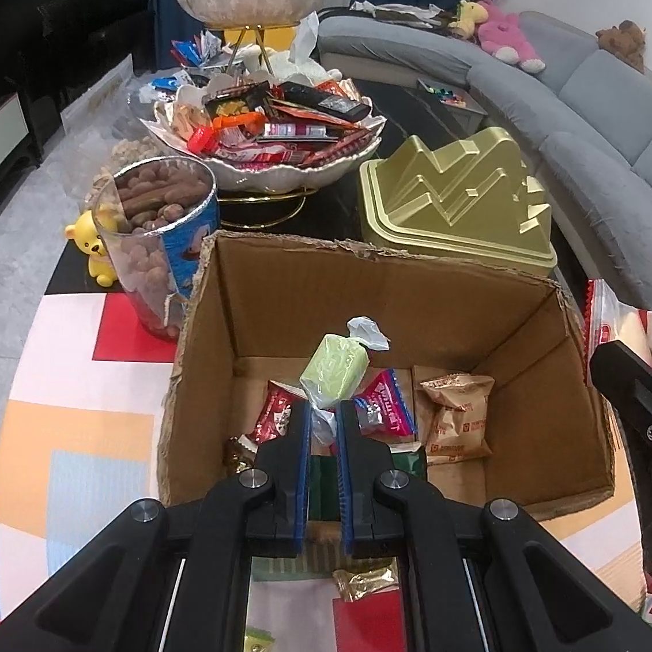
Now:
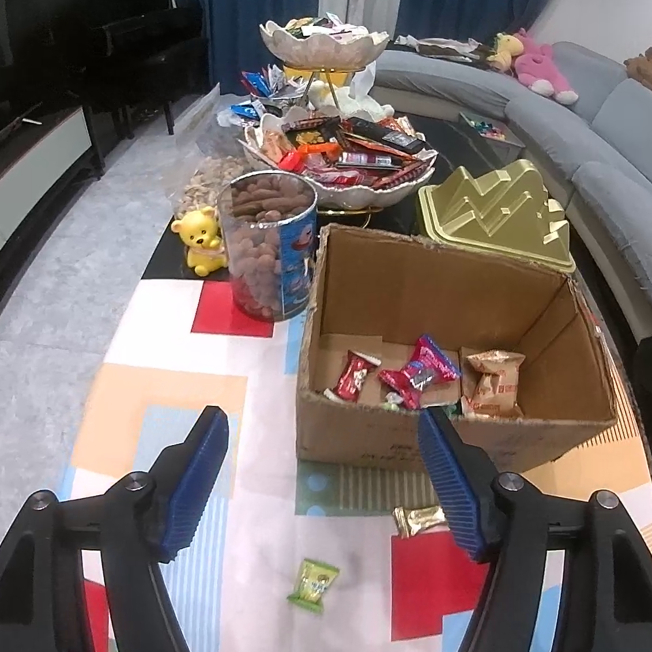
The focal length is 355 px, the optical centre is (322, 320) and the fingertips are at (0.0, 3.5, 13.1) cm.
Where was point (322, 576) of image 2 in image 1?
[256, 646]
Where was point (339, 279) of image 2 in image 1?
[243, 295]
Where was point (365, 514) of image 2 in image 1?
[301, 578]
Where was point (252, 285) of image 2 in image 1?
[149, 302]
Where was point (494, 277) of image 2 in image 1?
[456, 287]
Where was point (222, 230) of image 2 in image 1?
[103, 240]
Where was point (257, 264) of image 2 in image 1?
[147, 279]
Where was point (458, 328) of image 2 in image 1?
[408, 344]
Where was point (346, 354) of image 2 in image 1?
[266, 385]
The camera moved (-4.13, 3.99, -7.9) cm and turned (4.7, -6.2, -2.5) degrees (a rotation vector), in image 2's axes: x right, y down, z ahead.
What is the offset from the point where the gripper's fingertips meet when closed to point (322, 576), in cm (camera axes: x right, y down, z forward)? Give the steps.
Same point in image 1: (256, 646)
Lens distortion: too large to triangulate
Estimated depth ~ 23.7 cm
Right of the camera ~ 0.0 cm
Down from the camera ~ 21.1 cm
From the fingertips = (right, down, depth) - fingertips = (0.0, 21.1, 23.7) - (0.0, 3.5, 13.1) = (0.0, 17.6, 10.6) cm
Would the fingertips close on that exact spot? no
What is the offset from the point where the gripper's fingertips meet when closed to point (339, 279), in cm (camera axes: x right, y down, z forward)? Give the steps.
Same point in image 1: (243, 295)
Lens distortion: small
With the camera's turn undone = (243, 295) rotated by (-4.7, 6.2, 2.5) degrees = (283, 322)
Shift in x = 283 - 339 = -56 px
Pixels from centre = 283 - 322 = -39 px
Depth = (focal length * move right - pixels from centre * move ahead) / shift = (355 * (-4.13) - (-39) * (-7.9)) / (-56) = (-1466.15 - 308.1) / (-56) = -1774.25 / (-56) = 31.7 cm
Right of the camera = (x - centre x) * depth / focal length = (339 - 322) * 31.7 / 355 = 1.5 cm
Down from the camera = (y - centre y) * depth / focal length = (279 - 320) * 31.7 / 355 = -3.7 cm
From the fingertips = (right, down, depth) - fingertips = (1.5, -3.7, 31.7) - (0.0, 3.5, 13.1) = (1.5, -7.2, 18.6) cm
Would the fingertips close on that exact spot? no
